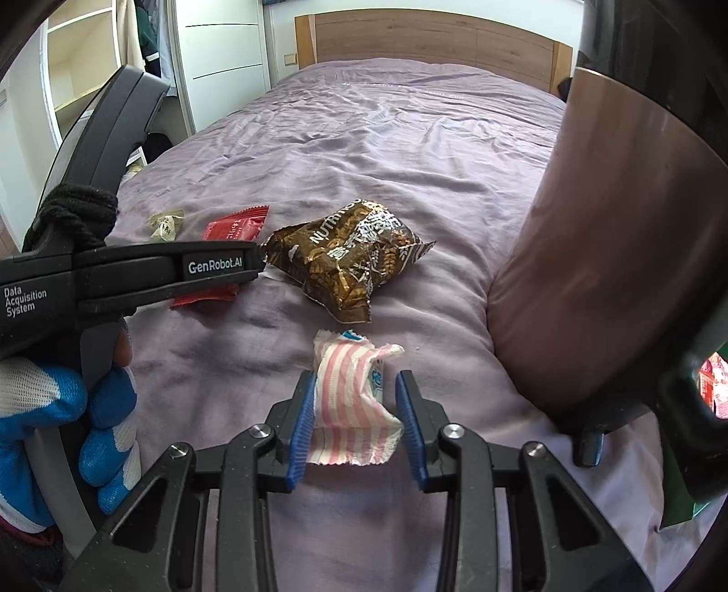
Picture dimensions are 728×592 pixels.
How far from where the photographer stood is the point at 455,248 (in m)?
0.193

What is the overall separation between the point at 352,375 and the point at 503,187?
265 millimetres

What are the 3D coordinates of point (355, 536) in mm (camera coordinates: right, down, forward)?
(0, 96, 87)

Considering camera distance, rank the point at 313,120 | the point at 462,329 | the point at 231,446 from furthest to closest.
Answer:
1. the point at 313,120
2. the point at 462,329
3. the point at 231,446

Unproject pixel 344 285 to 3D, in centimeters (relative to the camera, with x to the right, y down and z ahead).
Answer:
(-0.5, -1.0, 13.8)

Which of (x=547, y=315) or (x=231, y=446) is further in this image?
(x=547, y=315)

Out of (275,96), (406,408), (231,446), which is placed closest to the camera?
(231,446)

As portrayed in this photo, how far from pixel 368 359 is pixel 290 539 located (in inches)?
3.56

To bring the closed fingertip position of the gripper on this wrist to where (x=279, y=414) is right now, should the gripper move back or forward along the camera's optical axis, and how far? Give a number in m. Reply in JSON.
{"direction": "back", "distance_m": 0.039}

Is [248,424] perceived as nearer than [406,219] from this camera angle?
Yes

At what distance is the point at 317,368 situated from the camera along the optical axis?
0.416 feet

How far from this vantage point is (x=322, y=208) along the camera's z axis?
0.704 feet

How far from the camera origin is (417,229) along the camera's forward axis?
0.201m

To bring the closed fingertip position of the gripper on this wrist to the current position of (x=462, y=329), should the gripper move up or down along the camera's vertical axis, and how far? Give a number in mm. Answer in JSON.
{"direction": "up", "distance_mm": 22}

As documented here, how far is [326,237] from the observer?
0.532 feet

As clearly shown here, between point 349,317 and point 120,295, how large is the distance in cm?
10.2

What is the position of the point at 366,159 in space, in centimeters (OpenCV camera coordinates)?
(1.2, -16.1, 28.0)

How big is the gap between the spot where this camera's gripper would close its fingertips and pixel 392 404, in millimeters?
20

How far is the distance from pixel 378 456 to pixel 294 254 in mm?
119

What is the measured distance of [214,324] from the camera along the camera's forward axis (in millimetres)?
157

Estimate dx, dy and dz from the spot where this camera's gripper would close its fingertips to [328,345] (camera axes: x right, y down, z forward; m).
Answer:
(-0.014, -0.017, 0.002)

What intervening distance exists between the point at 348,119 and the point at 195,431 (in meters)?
0.521

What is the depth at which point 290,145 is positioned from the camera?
357 millimetres

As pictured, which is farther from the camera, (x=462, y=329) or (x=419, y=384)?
(x=462, y=329)

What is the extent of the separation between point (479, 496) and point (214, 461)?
0.074 metres

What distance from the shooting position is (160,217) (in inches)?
8.68

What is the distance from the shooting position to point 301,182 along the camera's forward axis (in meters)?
0.257
